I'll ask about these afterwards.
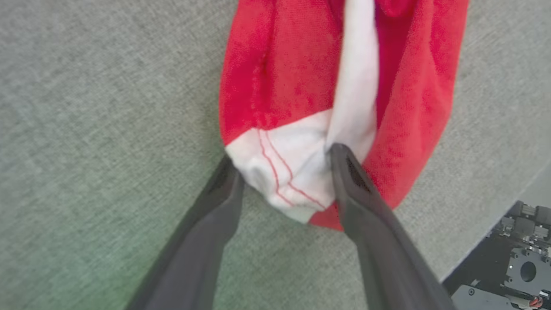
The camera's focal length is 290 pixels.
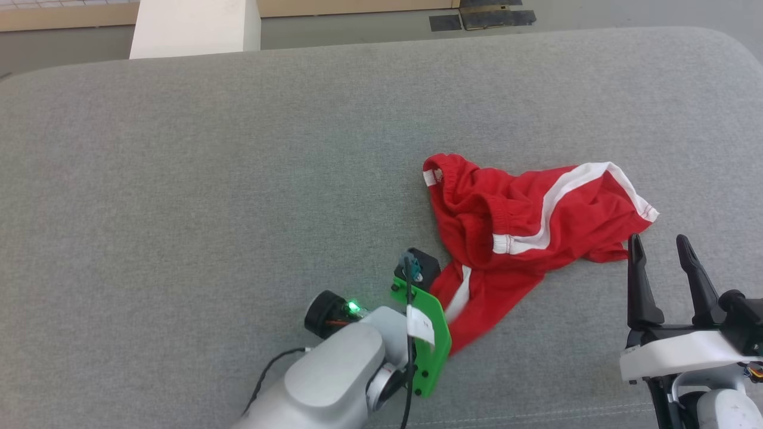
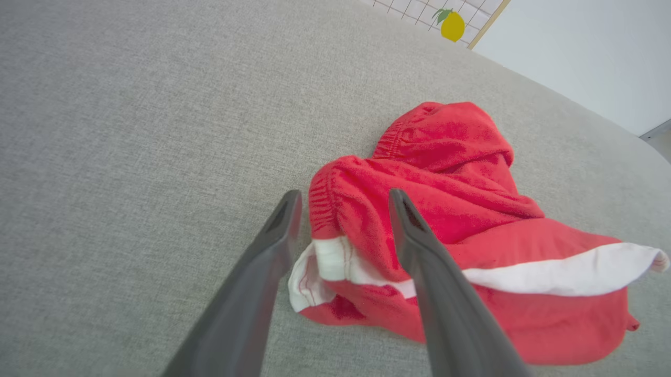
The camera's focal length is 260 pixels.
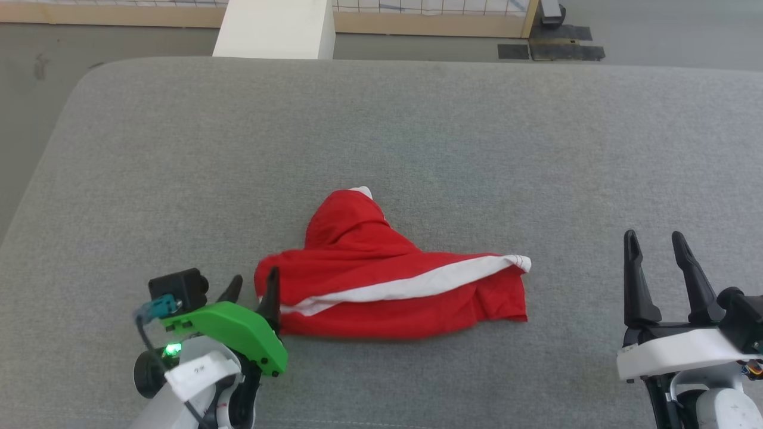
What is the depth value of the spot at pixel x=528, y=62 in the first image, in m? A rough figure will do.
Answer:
0.11
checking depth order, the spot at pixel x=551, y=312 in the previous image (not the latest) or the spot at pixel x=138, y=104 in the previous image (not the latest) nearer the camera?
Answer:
spot at pixel x=551, y=312 in the previous image (not the latest)
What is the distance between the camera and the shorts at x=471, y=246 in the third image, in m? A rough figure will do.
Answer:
0.14
